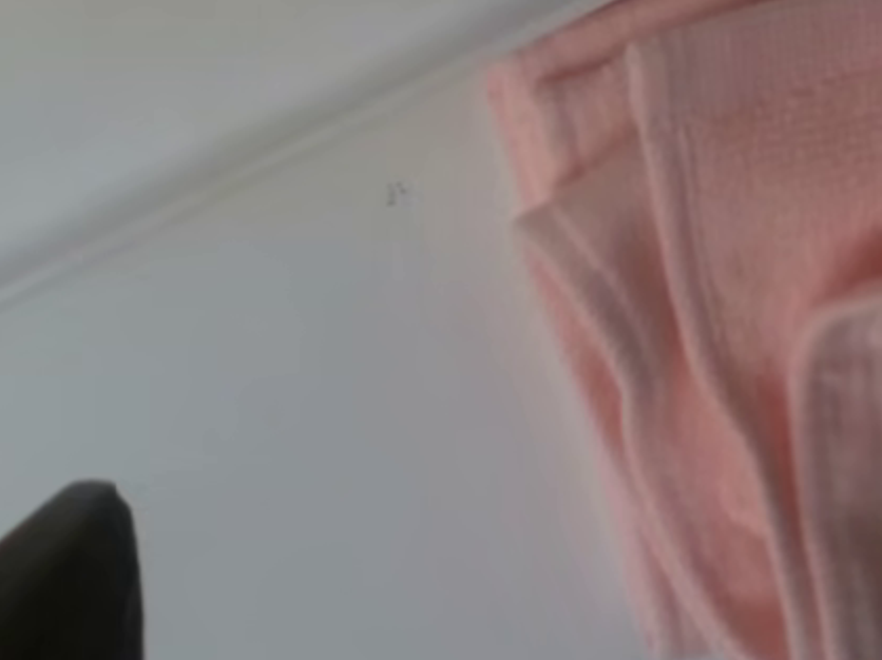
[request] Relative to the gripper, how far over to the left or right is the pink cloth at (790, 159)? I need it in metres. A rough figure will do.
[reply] Right 0.05 metres
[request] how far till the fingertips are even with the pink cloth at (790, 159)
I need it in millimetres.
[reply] 102 millimetres
